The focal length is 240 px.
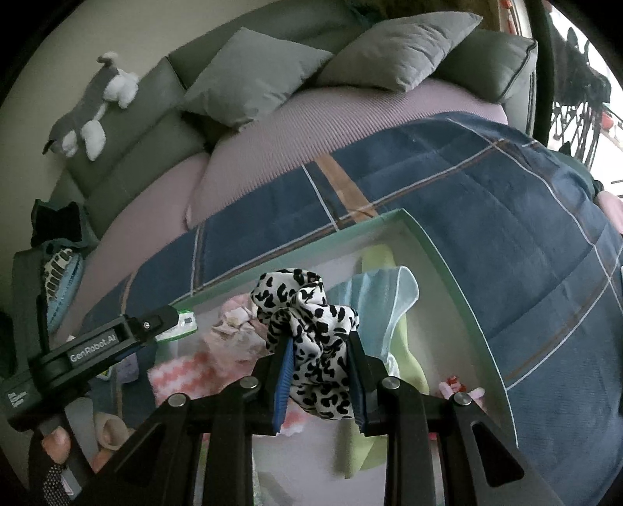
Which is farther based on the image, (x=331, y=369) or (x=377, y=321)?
(x=377, y=321)

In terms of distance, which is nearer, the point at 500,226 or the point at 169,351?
the point at 500,226

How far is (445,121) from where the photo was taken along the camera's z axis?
0.262 metres

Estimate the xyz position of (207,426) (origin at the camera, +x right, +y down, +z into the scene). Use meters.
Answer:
(-0.036, 0.050, 0.062)

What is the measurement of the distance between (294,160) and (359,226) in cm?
24.8

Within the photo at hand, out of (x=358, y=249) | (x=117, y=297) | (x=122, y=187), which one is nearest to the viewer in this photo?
(x=358, y=249)

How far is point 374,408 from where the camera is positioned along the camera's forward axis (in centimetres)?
6.8

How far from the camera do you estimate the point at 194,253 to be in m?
0.326

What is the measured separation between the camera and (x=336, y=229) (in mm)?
248

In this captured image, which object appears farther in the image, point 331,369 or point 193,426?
point 331,369

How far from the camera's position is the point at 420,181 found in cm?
23.5

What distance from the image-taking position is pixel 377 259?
7.92 inches

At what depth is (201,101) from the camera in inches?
21.83

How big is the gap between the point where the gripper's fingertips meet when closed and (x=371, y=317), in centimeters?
4.1

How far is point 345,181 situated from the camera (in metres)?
0.283

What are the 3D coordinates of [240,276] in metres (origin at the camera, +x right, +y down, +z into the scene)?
(-0.072, 0.001, 0.224)

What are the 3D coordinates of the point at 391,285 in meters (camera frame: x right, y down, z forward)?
(0.048, 0.007, 0.147)

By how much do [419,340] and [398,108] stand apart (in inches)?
17.07

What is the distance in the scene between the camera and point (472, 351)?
0.433 ft

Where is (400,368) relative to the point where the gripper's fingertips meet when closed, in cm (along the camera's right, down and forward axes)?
(5.1, 2.2, 0.5)

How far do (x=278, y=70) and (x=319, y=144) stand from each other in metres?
0.394

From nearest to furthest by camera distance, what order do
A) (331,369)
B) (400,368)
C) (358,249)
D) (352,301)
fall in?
(331,369), (400,368), (352,301), (358,249)

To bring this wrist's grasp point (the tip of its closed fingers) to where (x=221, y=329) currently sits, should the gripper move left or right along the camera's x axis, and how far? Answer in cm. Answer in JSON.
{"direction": "left", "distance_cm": 7.7}

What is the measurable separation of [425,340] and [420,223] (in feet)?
0.371

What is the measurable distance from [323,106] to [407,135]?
0.271 meters

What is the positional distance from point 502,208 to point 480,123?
0.573ft

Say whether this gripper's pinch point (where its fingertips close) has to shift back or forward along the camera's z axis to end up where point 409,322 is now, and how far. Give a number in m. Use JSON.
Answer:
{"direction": "forward", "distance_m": 0.039}
